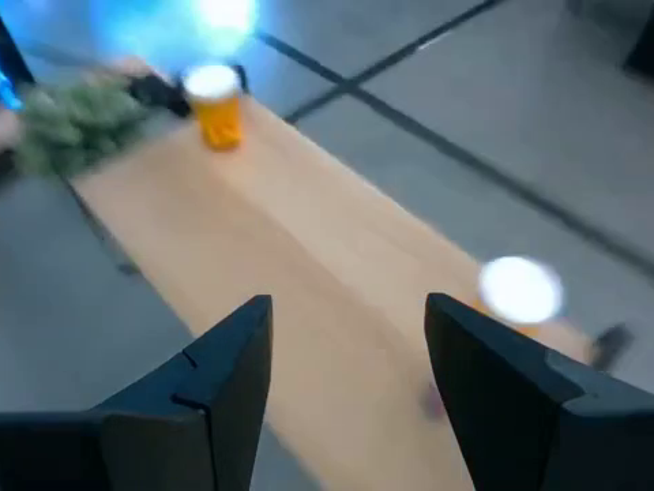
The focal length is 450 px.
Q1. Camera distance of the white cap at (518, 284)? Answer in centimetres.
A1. about 25.4cm

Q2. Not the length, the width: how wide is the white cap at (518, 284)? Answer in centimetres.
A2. about 4.7cm

